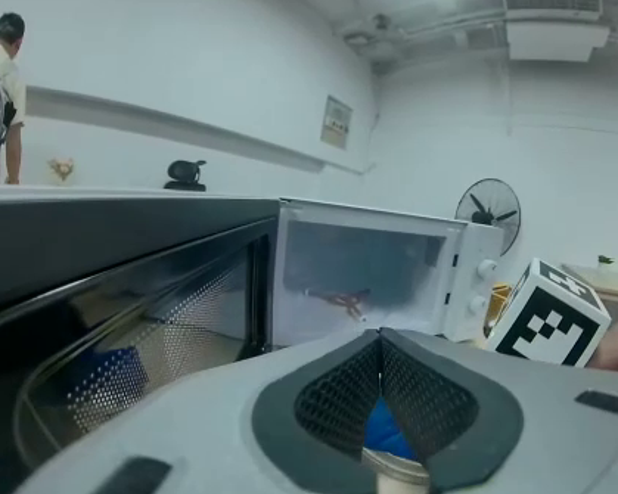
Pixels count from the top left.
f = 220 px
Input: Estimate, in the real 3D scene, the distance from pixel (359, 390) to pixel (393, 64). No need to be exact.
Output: 3544 mm
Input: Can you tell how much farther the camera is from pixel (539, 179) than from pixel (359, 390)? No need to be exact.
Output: 1243 mm
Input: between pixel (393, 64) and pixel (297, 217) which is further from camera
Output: pixel (393, 64)
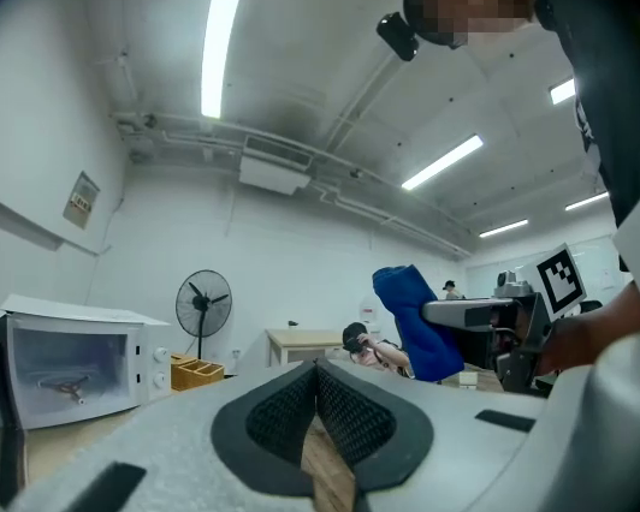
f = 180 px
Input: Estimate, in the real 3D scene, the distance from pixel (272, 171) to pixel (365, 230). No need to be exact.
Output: 2095 mm
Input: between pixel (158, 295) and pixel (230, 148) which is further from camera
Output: pixel (230, 148)
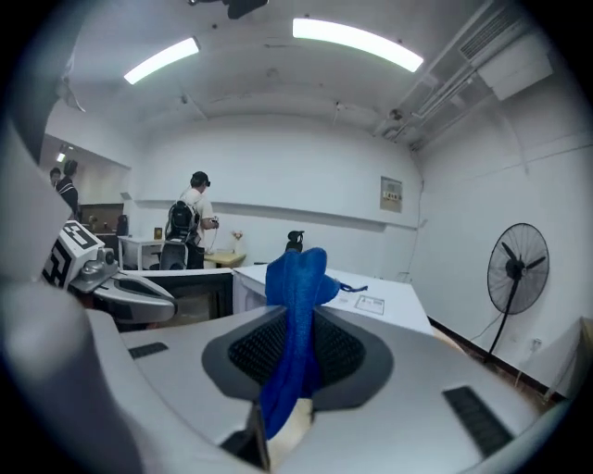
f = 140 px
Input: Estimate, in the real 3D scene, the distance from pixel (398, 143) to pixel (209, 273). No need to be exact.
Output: 3268 mm
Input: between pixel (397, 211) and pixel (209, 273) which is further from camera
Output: pixel (397, 211)
